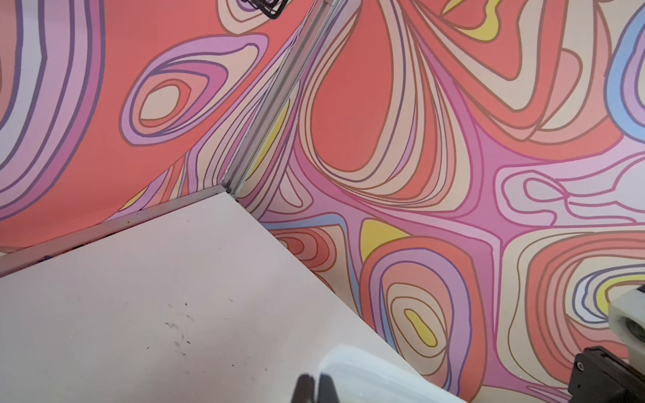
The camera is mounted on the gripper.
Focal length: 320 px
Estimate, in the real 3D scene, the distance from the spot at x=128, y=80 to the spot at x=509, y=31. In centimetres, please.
55.4 cm
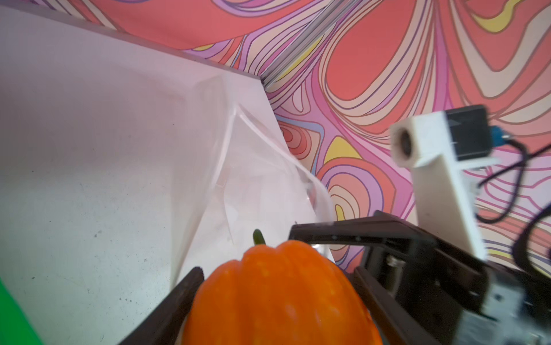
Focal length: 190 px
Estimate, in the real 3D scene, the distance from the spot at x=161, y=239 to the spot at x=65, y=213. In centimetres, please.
10.7 cm
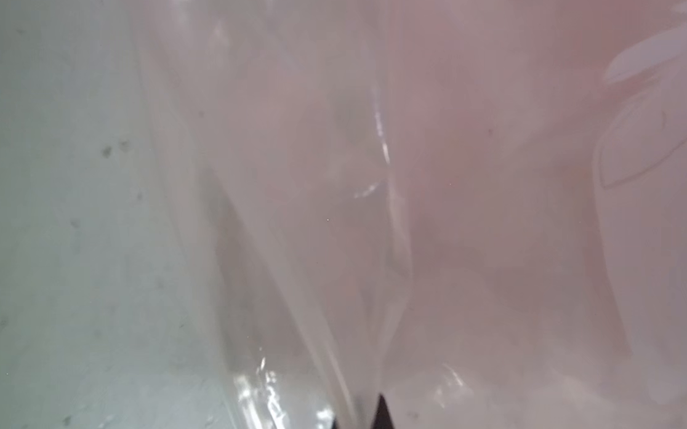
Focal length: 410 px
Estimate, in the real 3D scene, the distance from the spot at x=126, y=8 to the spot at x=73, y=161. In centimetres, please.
4.9 cm
